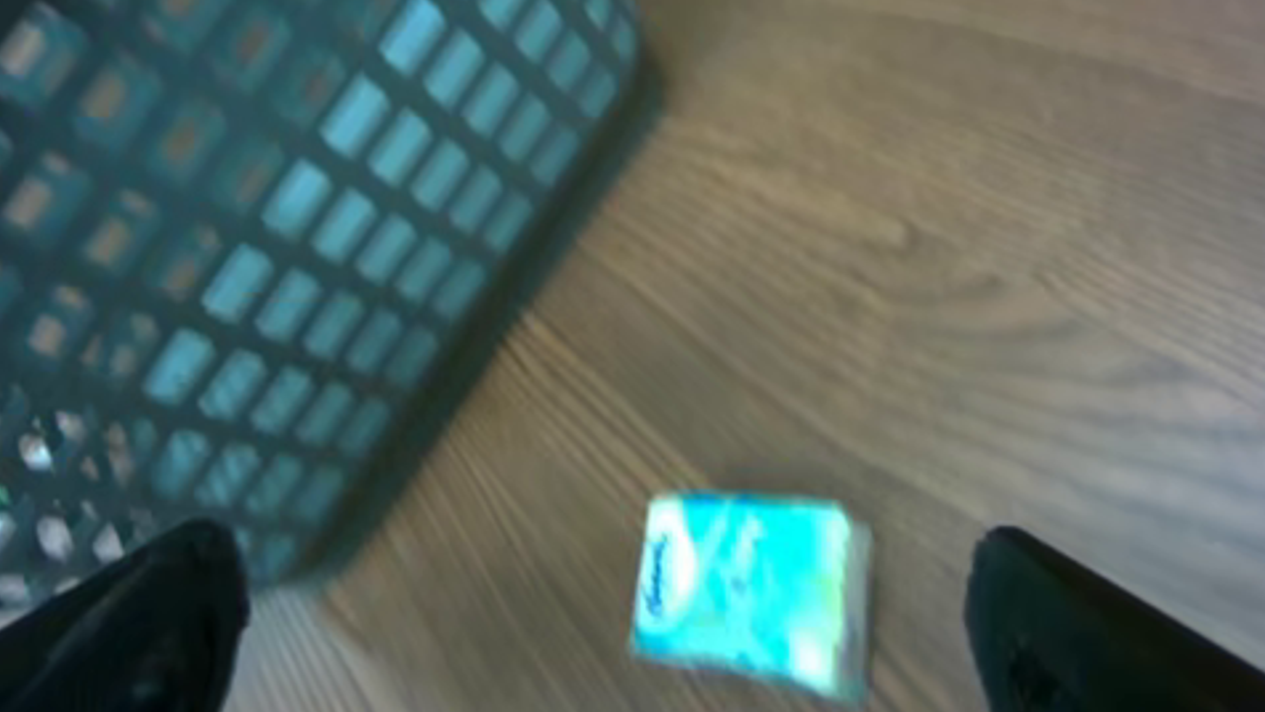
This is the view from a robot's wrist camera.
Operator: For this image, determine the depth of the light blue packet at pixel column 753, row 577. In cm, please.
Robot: 27.3 centimeters
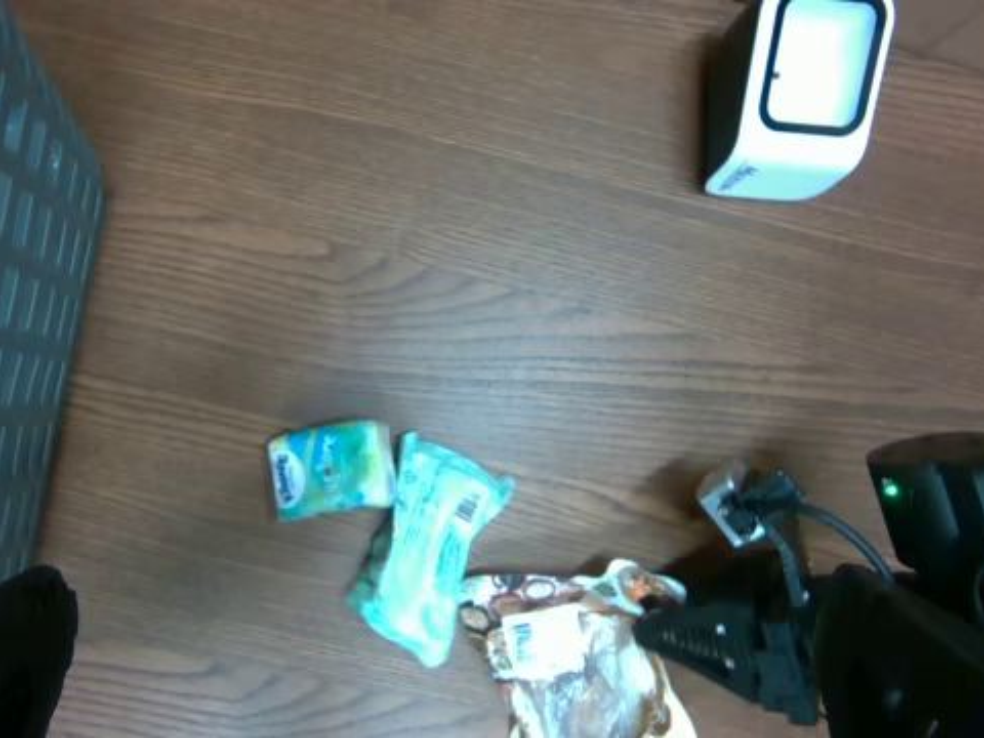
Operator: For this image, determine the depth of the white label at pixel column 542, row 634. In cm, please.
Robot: 42.7 centimeters
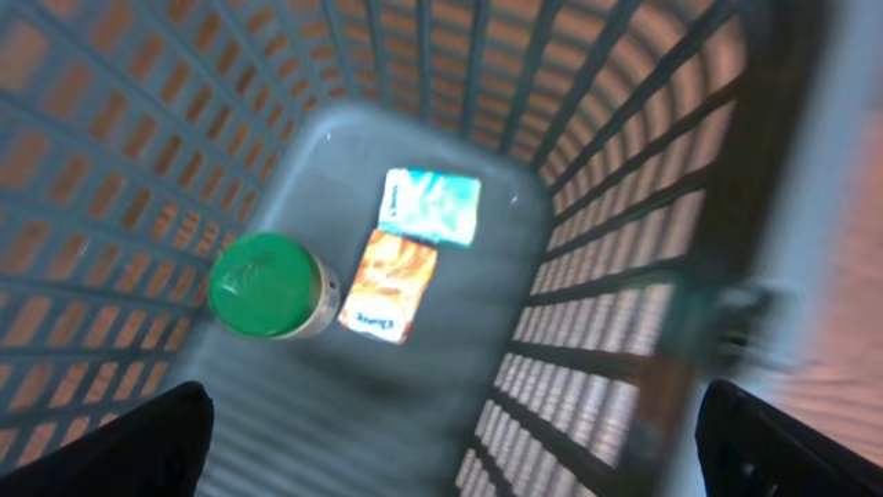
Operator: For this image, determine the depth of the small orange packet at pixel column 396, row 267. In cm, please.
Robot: 34.4 centimeters
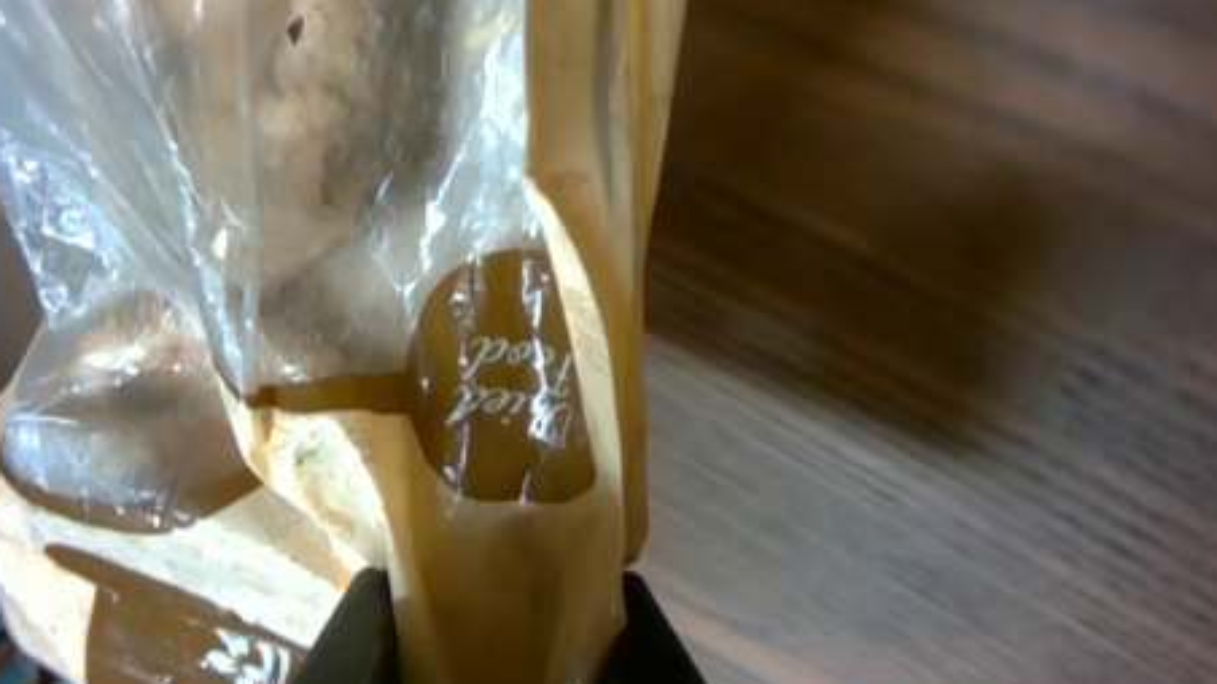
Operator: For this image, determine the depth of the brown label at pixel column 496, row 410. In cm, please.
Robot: 8.5 centimeters
